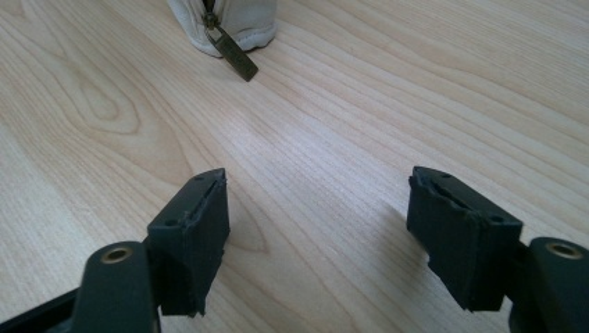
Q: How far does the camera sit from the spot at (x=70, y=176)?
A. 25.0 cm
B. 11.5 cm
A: B
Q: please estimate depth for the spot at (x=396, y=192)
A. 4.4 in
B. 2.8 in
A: A
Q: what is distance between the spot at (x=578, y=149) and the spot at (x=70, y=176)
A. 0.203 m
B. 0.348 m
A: A
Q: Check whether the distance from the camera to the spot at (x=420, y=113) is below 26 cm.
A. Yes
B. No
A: A
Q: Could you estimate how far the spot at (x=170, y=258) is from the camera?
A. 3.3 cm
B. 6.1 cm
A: B
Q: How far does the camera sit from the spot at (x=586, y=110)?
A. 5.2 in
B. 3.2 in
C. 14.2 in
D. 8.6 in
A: A
